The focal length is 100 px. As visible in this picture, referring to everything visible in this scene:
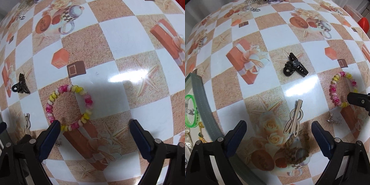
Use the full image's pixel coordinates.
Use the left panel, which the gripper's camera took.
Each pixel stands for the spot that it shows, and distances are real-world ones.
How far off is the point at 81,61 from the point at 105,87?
0.156 ft

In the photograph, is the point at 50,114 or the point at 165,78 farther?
the point at 50,114

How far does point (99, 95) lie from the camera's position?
0.12 meters

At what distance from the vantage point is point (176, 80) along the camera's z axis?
96 mm

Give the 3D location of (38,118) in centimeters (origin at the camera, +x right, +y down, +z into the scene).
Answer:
(-9.4, 4.4, 14.4)

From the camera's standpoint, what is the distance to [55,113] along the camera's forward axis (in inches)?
5.34

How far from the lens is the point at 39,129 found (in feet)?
0.48

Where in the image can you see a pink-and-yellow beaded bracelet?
(88, 101)

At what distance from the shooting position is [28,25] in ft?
0.50

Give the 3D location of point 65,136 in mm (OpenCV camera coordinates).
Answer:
(-41, 68, 134)

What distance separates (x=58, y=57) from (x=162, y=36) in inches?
6.38

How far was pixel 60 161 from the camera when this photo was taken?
0.14 meters

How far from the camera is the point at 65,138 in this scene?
13.4cm

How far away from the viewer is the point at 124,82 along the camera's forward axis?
4.49 inches

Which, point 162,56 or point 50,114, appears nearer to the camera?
point 162,56

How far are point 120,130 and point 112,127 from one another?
0.040ft

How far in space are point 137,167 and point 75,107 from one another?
0.14m
